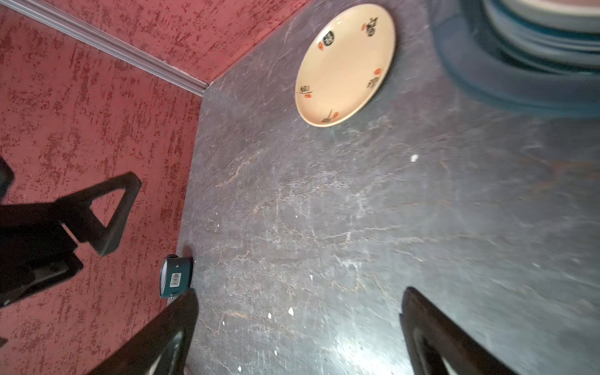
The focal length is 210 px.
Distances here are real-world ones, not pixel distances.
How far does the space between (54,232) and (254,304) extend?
263mm

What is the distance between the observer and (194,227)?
1.885 feet

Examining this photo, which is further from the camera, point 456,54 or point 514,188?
point 514,188

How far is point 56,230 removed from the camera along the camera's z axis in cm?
19.3

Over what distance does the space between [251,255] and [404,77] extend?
1.103 feet

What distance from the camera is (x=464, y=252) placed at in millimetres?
171

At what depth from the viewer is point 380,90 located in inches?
9.81

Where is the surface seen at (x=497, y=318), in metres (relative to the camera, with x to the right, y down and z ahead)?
(0.147, 0.093, 0.153)

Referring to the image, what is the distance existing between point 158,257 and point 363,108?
721 mm

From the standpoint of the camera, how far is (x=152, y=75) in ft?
2.16

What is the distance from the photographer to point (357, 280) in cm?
23.2

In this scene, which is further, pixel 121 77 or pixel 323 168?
pixel 121 77

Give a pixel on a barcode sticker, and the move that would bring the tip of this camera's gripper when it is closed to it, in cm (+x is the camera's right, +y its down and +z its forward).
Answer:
[175, 276], offset (-29.2, 16.2, 41.5)

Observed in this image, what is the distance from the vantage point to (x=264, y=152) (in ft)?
1.31

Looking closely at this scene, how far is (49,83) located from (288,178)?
65.0 cm

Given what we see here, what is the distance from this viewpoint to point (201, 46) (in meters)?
0.56

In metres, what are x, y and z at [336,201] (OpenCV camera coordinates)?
(0.051, 0.023, 0.268)

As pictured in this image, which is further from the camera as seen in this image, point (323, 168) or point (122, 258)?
point (122, 258)
